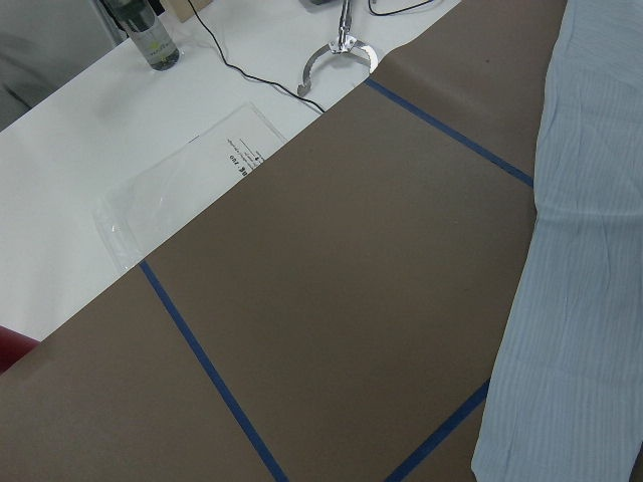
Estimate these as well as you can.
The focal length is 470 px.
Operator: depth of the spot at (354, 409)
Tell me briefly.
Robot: Depth: 45.3 cm.
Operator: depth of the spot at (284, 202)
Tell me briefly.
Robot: Depth: 59.9 cm.
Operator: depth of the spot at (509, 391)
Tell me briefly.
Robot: Depth: 42.2 cm.
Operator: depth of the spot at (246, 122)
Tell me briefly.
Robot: Depth: 84.7 cm.
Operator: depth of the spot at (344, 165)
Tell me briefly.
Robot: Depth: 60.4 cm.
